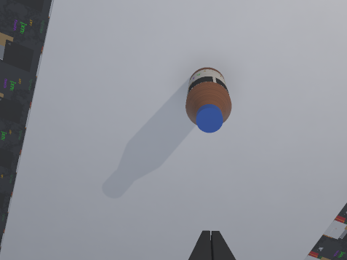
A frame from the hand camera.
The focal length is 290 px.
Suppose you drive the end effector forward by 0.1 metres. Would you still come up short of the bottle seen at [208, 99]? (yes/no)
yes
